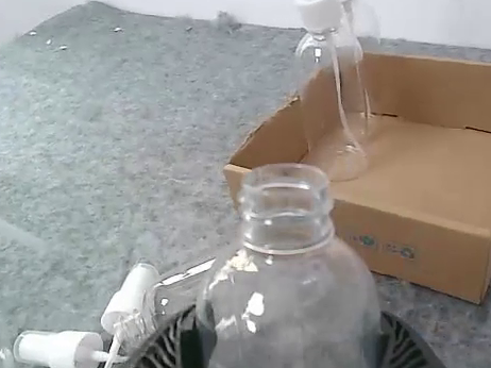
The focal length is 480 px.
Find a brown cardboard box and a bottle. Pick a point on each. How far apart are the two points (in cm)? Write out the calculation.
Brown cardboard box: pixel (458, 124), depth ≈ 35.5 cm
Bottle: pixel (288, 308), depth ≈ 11.3 cm
Offset in the image plane ≈ 15.0 cm
Depth offset = 35.5 − 11.3 = 24.2 cm
Straight-line distance = √(offset in the image plane² + depth offset²) = √(15.0² + 24.2²) = 28.5 cm
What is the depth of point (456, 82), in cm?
33.3
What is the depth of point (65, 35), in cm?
61.0
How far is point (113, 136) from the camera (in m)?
0.424
